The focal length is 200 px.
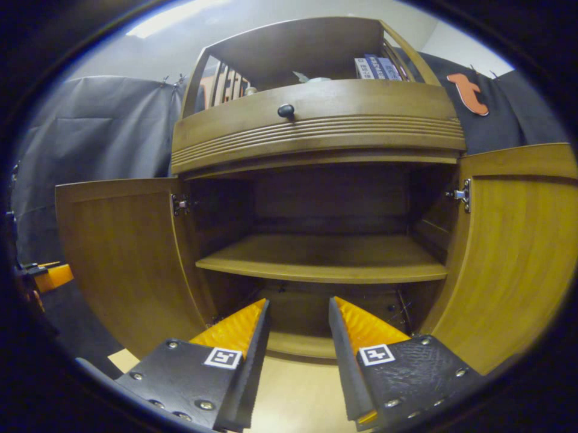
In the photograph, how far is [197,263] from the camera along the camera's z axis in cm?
40.1

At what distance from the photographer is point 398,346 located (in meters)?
0.060

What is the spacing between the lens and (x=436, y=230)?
0.315 metres

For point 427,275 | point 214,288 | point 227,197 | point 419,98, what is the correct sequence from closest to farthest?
point 419,98 < point 427,275 < point 214,288 < point 227,197

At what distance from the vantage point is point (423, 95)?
7.69 inches

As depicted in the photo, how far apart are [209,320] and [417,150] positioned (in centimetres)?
61.9

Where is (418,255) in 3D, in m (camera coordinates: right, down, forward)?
(0.284, 0.096, 0.350)

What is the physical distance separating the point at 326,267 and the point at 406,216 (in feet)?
1.191

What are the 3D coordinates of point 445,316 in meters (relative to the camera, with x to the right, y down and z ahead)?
(0.277, 0.201, 0.216)

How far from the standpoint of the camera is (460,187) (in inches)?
8.07

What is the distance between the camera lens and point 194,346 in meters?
0.066

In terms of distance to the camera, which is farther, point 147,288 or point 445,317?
point 147,288

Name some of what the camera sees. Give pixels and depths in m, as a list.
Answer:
- cabinet (320,125): 0.254 m

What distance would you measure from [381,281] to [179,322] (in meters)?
0.452

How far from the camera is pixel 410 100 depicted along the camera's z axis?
0.205 meters

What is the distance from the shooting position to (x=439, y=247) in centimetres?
29.7

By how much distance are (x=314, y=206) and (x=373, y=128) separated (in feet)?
1.318

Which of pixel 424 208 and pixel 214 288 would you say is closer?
pixel 424 208
